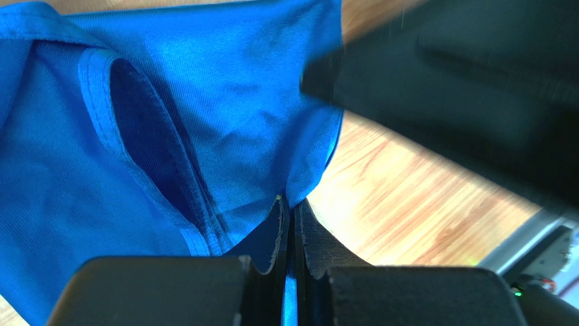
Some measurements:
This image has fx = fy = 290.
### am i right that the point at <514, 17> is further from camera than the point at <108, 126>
no

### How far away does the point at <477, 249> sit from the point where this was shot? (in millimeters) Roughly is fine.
273 mm

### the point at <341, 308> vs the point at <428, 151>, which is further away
the point at <428, 151>

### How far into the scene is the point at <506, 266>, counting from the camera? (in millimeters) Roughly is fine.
307 mm

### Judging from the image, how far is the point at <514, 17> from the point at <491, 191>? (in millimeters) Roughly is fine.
222 mm

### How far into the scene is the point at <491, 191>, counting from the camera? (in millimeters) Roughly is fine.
247 mm

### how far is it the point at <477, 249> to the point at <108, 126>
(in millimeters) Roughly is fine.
306 mm

